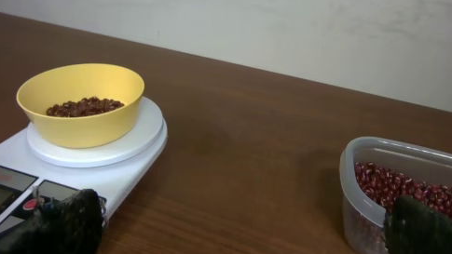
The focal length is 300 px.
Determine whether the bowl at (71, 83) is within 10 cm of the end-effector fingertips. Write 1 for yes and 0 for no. 0
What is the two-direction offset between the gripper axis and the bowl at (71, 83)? The sideways and vertical offset from the gripper's axis to the bowl at (71, 83) is 213 mm to the left and 63 mm down.
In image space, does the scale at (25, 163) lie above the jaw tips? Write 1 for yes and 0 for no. 1.
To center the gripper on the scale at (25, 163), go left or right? I'd say left.
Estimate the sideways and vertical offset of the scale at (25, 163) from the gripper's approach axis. You'd move 221 mm to the left and 112 mm down.
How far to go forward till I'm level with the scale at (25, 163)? 169 mm more.
